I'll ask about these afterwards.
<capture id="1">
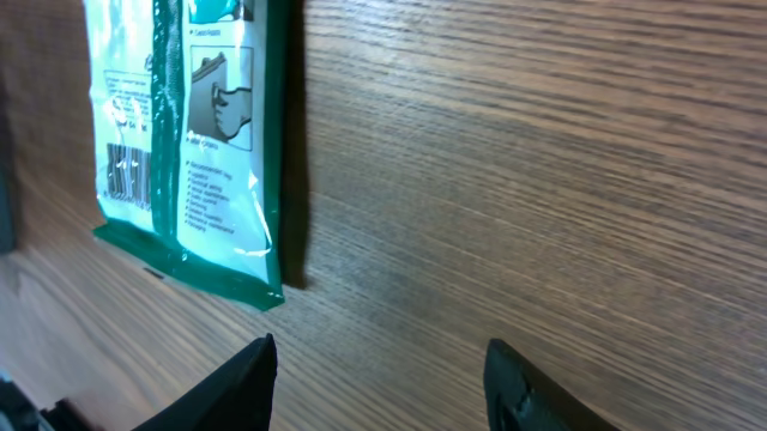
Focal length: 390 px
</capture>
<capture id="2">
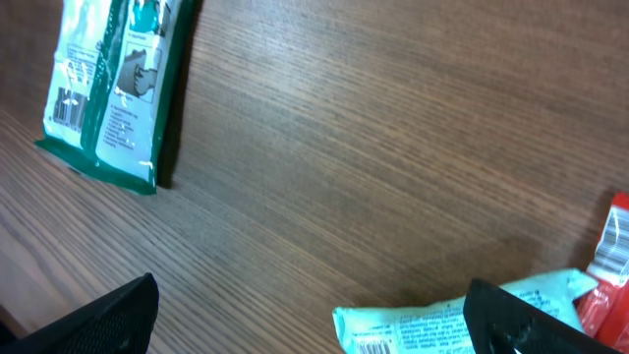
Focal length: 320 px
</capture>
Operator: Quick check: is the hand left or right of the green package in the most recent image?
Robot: right
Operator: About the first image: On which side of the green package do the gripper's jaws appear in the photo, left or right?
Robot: right
